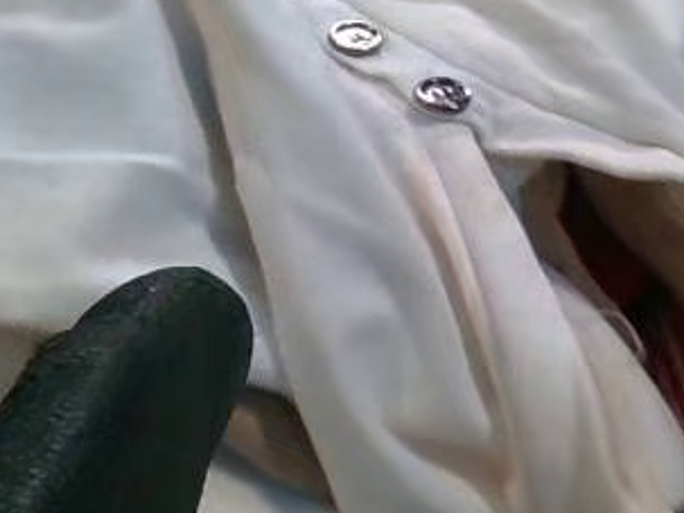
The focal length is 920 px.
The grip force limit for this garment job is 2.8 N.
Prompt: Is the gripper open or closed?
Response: I can't tell, because only one finger of the gripper is in view.

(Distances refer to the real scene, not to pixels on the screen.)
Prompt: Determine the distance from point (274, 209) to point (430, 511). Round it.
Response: 2 inches

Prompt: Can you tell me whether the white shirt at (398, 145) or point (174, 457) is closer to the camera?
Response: point (174, 457)

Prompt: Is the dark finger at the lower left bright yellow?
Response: No, the finger at the lower left is black or very dark green.

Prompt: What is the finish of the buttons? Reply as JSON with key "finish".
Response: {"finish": "shiny metallic"}

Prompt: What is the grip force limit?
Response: 2.8 N

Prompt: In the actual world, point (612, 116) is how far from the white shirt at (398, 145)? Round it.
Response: 2 inches

